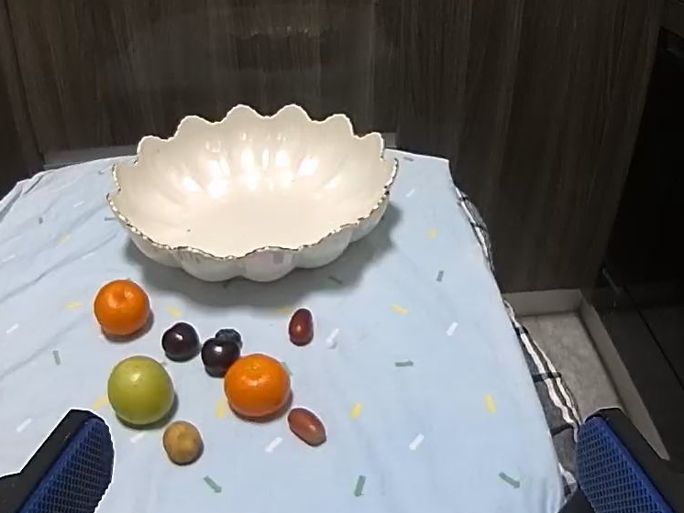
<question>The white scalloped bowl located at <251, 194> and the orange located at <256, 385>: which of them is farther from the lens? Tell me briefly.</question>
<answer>the white scalloped bowl</answer>
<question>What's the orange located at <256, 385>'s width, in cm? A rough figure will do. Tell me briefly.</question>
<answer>My estimate is 5 cm.</answer>
